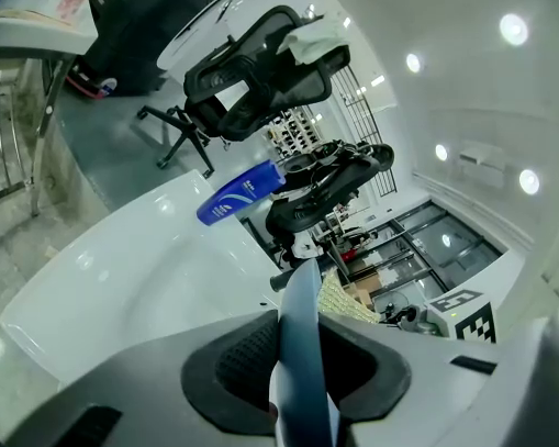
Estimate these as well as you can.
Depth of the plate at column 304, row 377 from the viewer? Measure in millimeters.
Estimated at 72 mm.

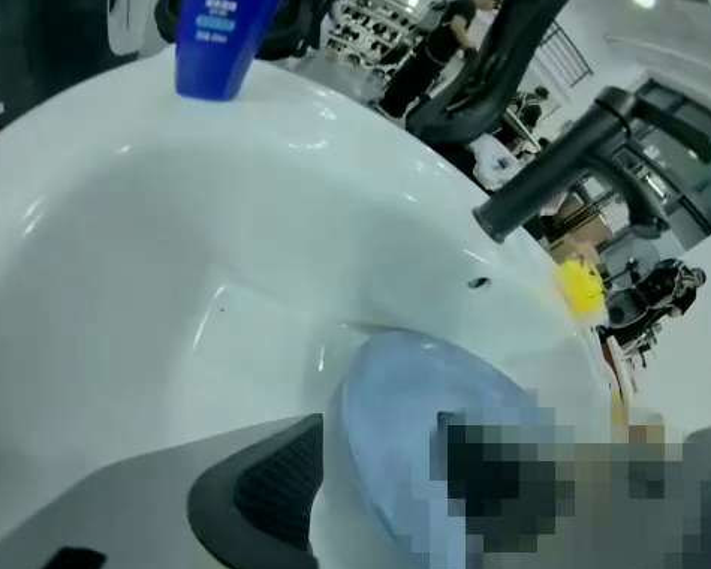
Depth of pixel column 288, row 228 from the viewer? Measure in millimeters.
Estimated at 156 mm.

